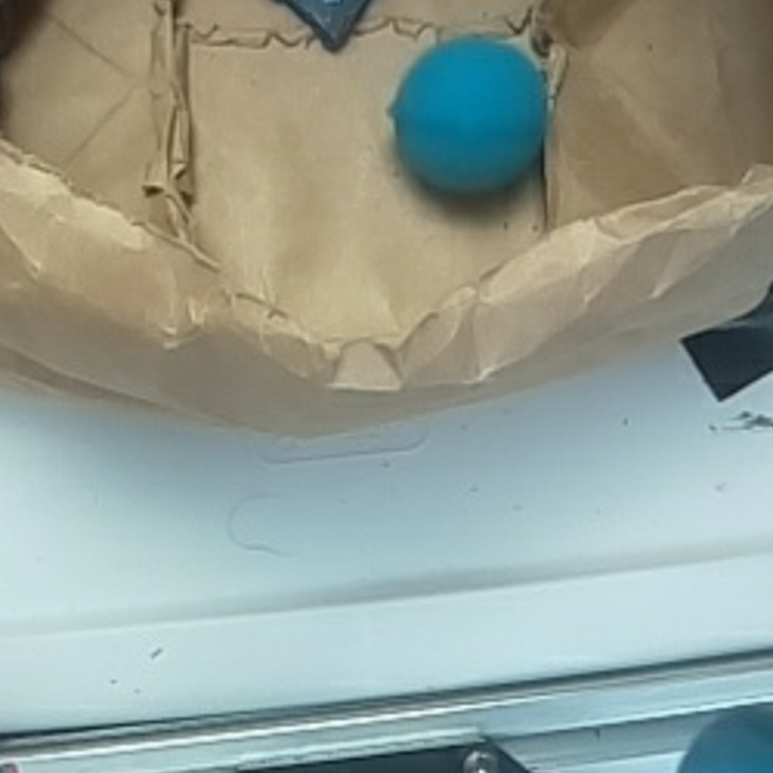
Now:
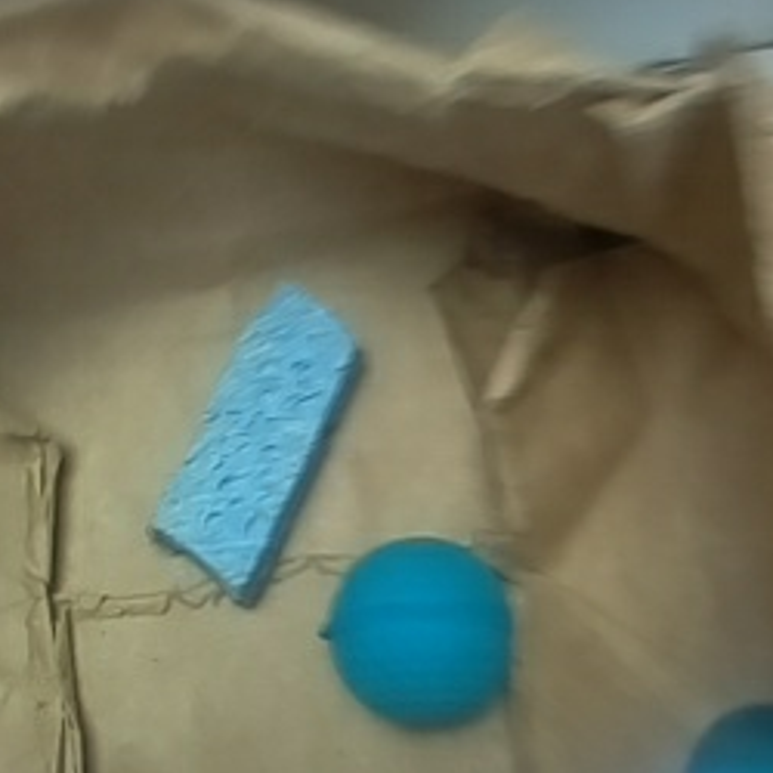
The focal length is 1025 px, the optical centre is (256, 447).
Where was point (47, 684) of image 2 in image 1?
[164, 81]
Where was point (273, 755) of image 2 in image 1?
[339, 167]
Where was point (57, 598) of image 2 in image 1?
[178, 20]
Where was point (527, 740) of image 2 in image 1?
[551, 174]
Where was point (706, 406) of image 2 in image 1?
out of view
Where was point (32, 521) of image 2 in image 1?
out of view
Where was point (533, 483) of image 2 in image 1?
out of view
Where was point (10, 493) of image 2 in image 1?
out of view
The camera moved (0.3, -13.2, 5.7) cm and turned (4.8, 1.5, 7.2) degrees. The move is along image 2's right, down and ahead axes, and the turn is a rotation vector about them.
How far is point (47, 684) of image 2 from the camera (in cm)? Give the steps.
Same point in image 1: (164, 81)
Lens distortion: small
Corrected for the turn = (164, 81) rotated by (-4.8, -1.5, -7.2) degrees = (101, 190)
Disparity in y = 190 - 684 = -494 px
Pixels from centre = 190 - 447 = -257 px
Depth = (focal length * move down - pixels from centre * move ahead) / disparity = (1025 * (-13.2) - (-257) * 5.7) / (-494) = (-13530 - (-1464.9)) / (-494) = -12065.1 / (-494) = 24.4 cm
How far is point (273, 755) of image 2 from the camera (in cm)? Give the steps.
Same point in image 1: (339, 167)
Lens distortion: small
Corrected for the turn = (339, 167) rotated by (-4.8, -1.5, -7.2) degrees = (281, 251)
Disparity in y = 251 - 755 = -504 px
Pixels from centre = 251 - 447 = -196 px
Depth = (focal length * move down - pixels from centre * move ahead) / disparity = (1025 * (-13.2) - (-196) * 5.7) / (-504) = (-13530 - (-1117.2)) / (-504) = -12412.8 / (-504) = 24.6 cm
